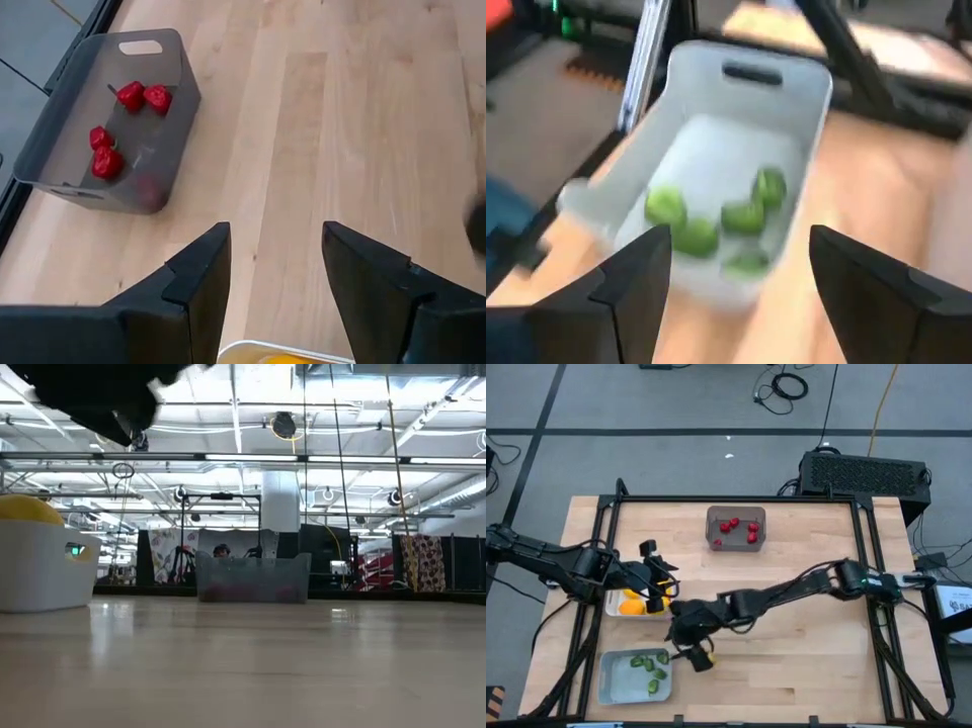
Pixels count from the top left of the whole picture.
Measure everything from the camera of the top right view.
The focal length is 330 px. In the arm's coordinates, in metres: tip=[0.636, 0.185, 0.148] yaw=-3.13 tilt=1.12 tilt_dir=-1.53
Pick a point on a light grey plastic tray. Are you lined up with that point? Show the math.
Light grey plastic tray: pixel (699, 96)
Spot straight below the gripper: (739, 358)
Gap right in the picture ≈ -0.026 m
Gap up in the picture ≈ 0.210 m
Picture right, in the arm's axes = (cos(yaw), sin(yaw)) = (cos(-3.13), sin(-3.13)) = (-1.000, -0.012)
Picture up, in the arm's axes = (-sin(yaw), cos(yaw)) = (0.012, -1.000)
Move = gap right · picture right + gap up · picture up = -0.026 · (-1.000, -0.012) + 0.210 · (0.012, -1.000) = (0.029, -0.210) m
Goal = tip + move = (0.636, 0.185) + (0.029, -0.210) = (0.665, -0.025) m
Length of the move = √(0.029² + (-0.210)²) = 0.212 m
Lined up (within 0.02 m)? 0.212 ≥ 0.02, so no
